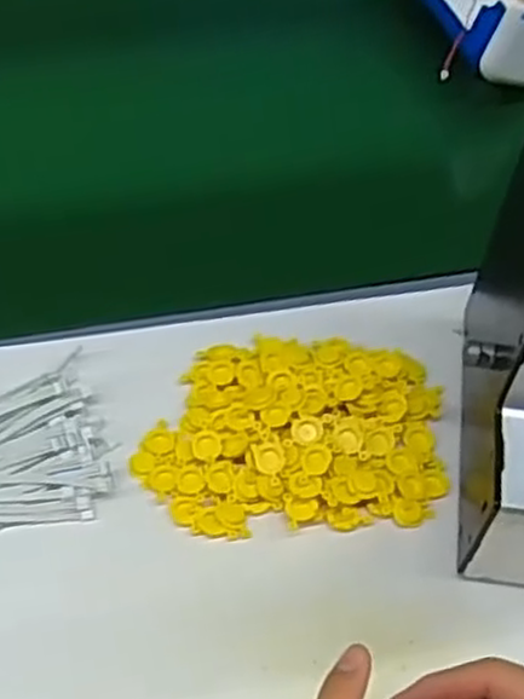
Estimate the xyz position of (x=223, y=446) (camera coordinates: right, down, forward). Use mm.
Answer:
(-21, 55, 474)

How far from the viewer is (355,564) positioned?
44.2 cm

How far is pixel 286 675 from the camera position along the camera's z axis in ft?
1.319

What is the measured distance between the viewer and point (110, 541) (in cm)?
44.9

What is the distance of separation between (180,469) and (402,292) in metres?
0.193

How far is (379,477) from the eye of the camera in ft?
1.524

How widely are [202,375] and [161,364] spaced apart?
29 millimetres

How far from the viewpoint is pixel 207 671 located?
40.9 cm

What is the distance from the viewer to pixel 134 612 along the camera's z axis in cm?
43.0

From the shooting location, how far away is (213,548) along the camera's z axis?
0.445 metres

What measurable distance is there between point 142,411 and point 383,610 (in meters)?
0.178

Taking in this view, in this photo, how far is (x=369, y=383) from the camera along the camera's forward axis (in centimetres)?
49.7

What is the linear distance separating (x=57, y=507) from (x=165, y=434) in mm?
73

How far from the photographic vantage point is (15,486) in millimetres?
452

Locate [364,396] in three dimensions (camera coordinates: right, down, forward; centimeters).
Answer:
(5.8, 2.8, 49.0)

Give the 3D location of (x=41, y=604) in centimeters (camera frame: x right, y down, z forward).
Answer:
(-11.4, 13.1, 43.1)

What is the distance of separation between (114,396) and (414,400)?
17.3 centimetres

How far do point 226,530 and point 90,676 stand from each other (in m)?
0.102
